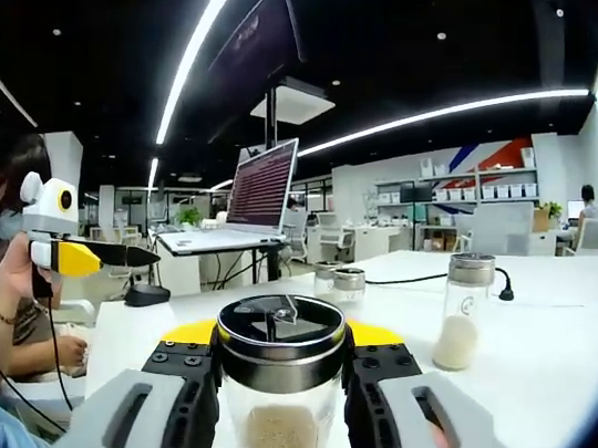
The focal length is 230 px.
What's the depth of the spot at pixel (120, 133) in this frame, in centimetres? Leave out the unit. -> 325.6
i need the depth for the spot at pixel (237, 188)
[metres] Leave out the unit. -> 0.793
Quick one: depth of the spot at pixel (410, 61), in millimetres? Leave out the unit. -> 2102
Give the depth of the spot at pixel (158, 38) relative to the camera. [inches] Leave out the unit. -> 57.1
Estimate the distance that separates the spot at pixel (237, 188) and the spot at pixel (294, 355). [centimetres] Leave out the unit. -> 77.3
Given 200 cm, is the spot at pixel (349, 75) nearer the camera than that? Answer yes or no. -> no
